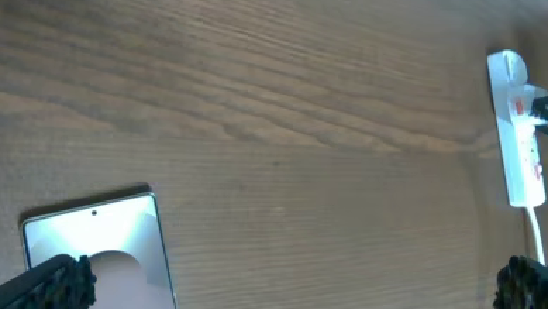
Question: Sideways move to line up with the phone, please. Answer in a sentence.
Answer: The sideways correction needed to align the end effector with the phone is 114 mm left.

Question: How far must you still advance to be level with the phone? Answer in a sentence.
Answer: Counting only the direction the gripper points, the phone is ahead of the jaw tips by 146 mm.

